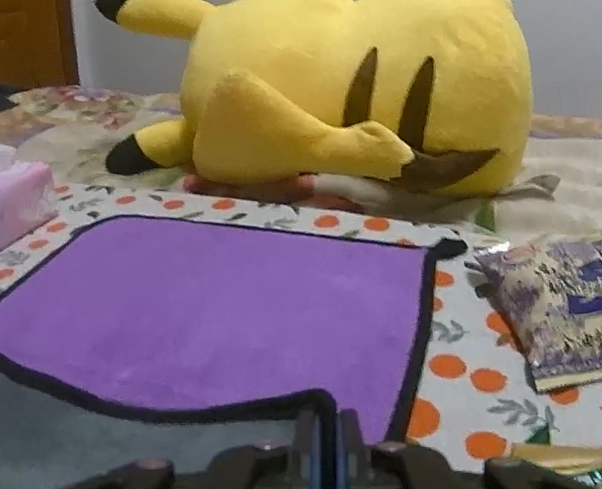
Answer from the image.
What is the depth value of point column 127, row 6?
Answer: approx. 56.5 centimeters
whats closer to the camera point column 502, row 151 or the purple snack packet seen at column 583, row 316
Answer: the purple snack packet seen at column 583, row 316
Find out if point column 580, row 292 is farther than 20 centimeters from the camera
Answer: yes
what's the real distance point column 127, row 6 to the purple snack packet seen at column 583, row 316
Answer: approx. 57.3 centimeters
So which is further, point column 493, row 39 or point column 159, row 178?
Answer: point column 159, row 178
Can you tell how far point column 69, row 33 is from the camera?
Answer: approx. 175.5 centimeters
